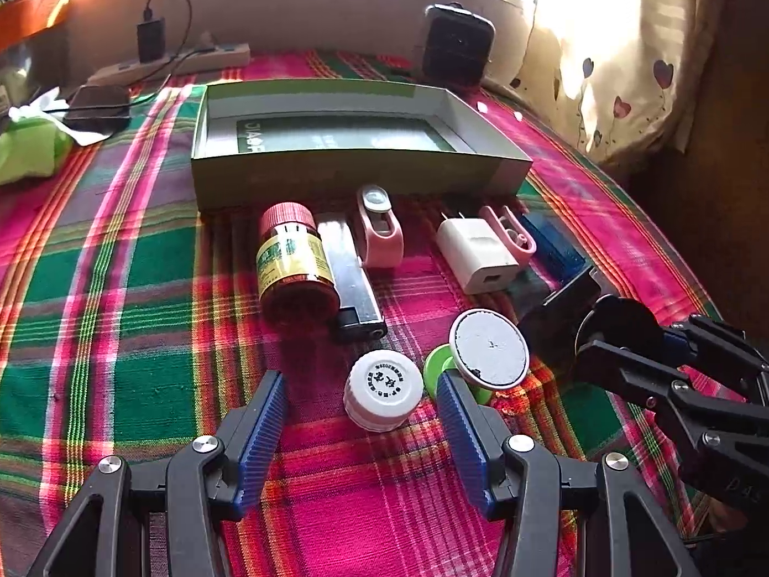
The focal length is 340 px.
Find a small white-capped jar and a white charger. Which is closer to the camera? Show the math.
Small white-capped jar: pixel (383, 395), depth ≈ 11.3 cm
White charger: pixel (478, 256), depth ≈ 16.5 cm
Comparison: 11.3 < 16.5
Closer to the camera: small white-capped jar
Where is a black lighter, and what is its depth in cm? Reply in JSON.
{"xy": [354, 281], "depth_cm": 15.5}
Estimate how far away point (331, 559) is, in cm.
8.8
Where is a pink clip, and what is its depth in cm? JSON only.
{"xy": [378, 225], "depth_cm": 17.1}
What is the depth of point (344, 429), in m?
0.121
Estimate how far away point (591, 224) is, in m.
0.259
